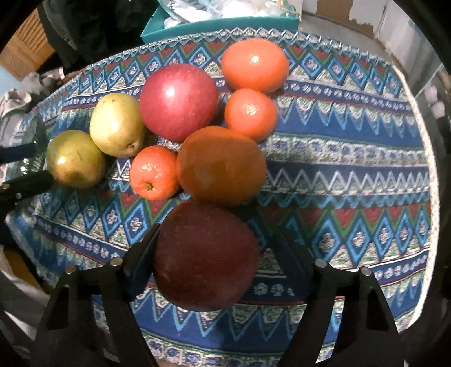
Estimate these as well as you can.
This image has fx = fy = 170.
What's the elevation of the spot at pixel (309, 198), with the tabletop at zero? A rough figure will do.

0.00m

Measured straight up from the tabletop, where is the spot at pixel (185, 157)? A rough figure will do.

0.05m

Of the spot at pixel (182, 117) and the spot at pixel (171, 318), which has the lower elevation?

The spot at pixel (171, 318)

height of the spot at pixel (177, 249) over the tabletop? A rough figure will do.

0.07m

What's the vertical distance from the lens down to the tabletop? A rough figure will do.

0.15m

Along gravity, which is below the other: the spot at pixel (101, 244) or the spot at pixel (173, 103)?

The spot at pixel (101, 244)

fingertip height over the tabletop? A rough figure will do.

0.02m

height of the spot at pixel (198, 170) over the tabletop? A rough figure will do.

0.05m

